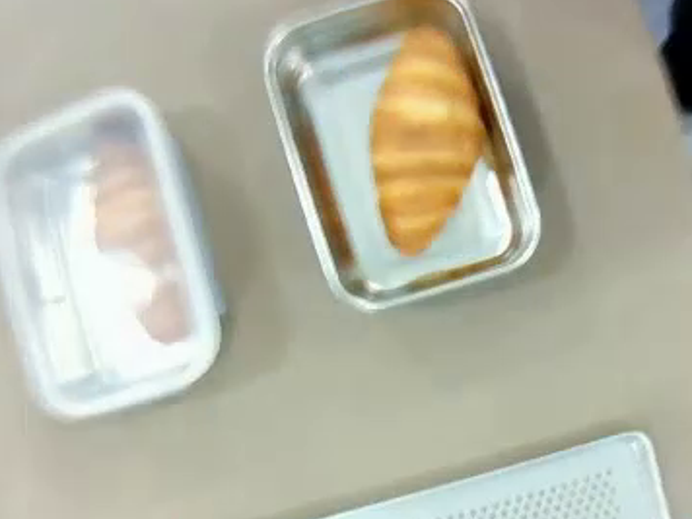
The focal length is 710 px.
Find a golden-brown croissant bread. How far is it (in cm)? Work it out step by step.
Position in the image: (424, 117)
Edges: (372, 140), (483, 140)
Size in pixels = 483 - 372 = 111 px
Real size ≈ 6.7 cm
Distance from the camera = focal length · real size / size in pixels = 710 · 6.7 / 111 = 42.9 cm
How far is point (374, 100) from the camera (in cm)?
44.7
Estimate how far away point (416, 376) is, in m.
0.465
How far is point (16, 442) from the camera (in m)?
0.472
